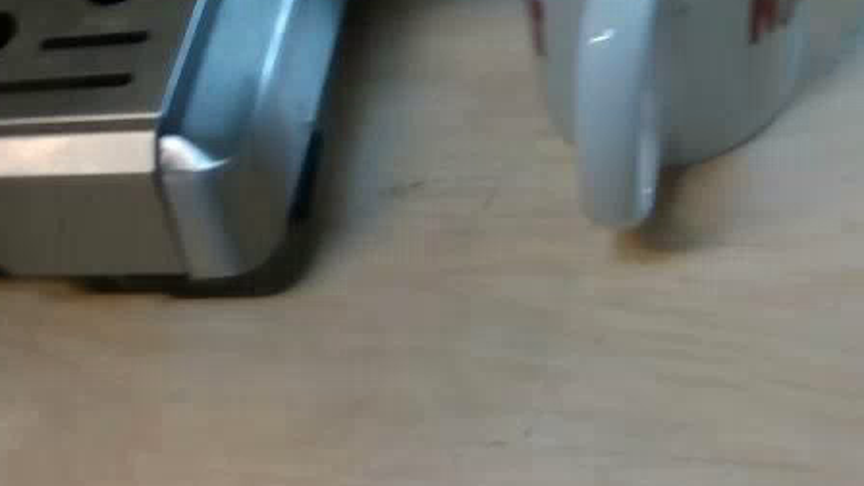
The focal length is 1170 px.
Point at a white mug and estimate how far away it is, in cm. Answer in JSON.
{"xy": [666, 4], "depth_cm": 27.9}
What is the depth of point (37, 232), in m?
0.339
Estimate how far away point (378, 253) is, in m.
0.349
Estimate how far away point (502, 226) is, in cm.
34.6
